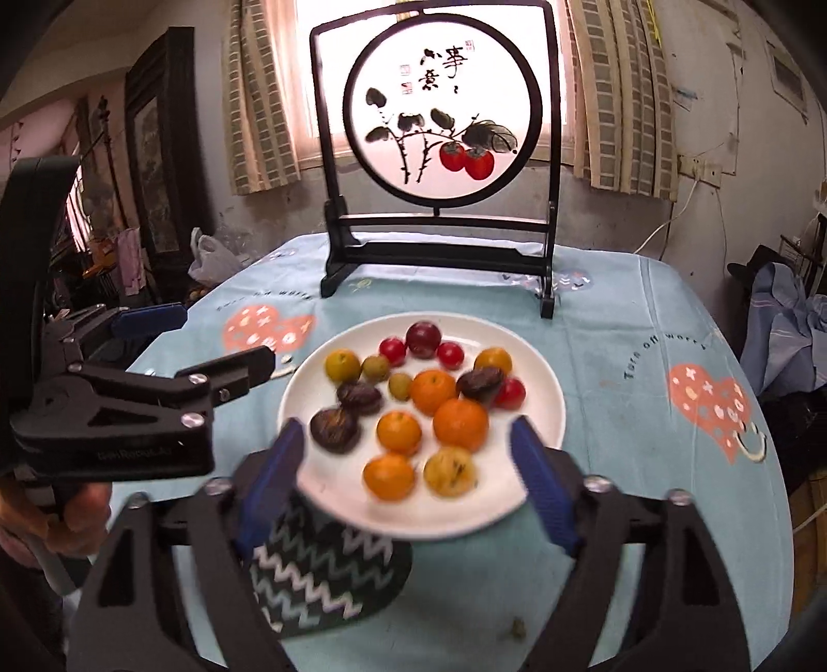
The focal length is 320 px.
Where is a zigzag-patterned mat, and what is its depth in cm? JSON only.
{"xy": [321, 579], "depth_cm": 17.7}
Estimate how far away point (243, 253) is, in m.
1.316
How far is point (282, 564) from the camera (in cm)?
18.4
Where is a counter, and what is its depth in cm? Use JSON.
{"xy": [646, 362], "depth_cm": 29.6}
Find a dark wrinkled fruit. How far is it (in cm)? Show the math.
Position in the image: (479, 383)
Edge pixels: (463, 373), (500, 392)
Size in the image = sqrt((500 - 463)^2 + (392 - 373)^2) = 42 px
Physical size ≈ 3.6 cm
Depth = focal length * physical size / size in the image = 320 * 3.6 / 42 = 27.4 cm
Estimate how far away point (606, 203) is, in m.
0.832
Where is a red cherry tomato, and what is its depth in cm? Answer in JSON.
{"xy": [512, 392], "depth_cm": 27.1}
